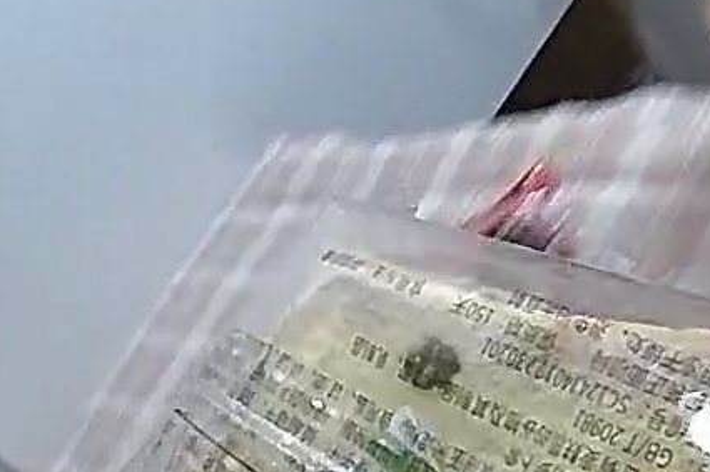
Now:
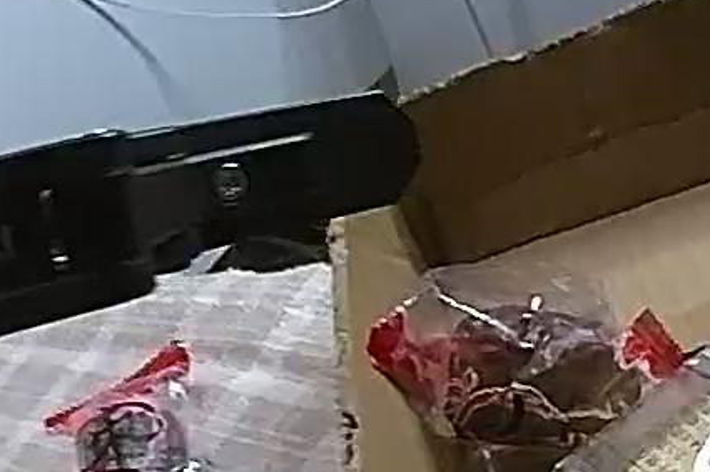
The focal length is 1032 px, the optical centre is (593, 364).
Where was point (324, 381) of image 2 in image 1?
[693, 184]
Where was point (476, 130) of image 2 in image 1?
out of view
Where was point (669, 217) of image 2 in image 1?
out of view
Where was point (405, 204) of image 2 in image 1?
out of view
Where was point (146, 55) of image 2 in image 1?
out of view
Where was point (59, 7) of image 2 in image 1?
out of view
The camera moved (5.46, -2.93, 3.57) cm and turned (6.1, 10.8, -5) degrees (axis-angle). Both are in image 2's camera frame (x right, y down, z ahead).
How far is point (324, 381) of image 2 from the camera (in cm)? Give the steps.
In image 1: (693, 184)
Lens distortion: small
Corrected for the turn = (693, 184) rotated by (-6.1, -10.8, 5) degrees = (508, 297)
Shift in x = 508 - 324 = 184 px
Pixels from centre = 508 - 593 = -85 px
Depth = (focal length * move right - pixels from centre * move ahead) / shift = (1032 * 5.46 - (-85) * 3.57) / 184 = (5634.72 - (-303.45)) / 184 = 5938.17 / 184 = 32.3 cm
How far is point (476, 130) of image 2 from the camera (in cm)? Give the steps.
In image 1: out of view, so can't triangulate
Depth: about 31.3 cm
